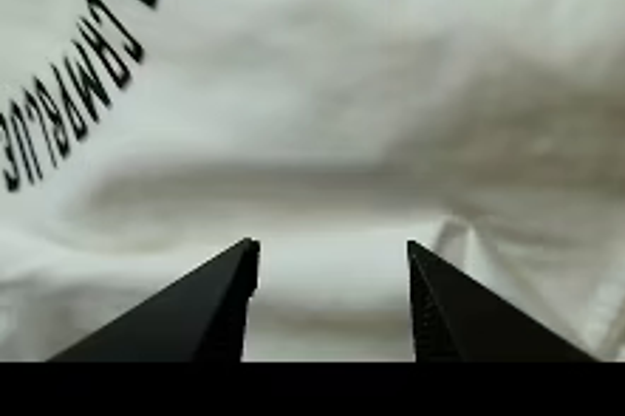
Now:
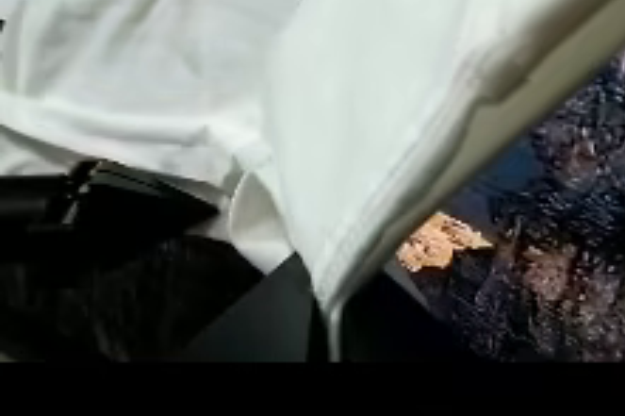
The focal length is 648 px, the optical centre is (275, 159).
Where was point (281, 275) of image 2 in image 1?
on the gripper
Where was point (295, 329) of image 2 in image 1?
on the gripper
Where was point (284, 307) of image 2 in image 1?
on the gripper
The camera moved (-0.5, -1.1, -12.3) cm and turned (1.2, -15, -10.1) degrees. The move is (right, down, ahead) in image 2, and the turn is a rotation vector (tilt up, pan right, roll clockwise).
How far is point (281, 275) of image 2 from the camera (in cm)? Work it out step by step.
In image 1: it moves with the camera, so can't triangulate
Depth by eye ≈ 13.9 cm
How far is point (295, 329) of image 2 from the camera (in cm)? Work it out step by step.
In image 1: it moves with the camera, so can't triangulate
Depth by eye ≈ 11.6 cm
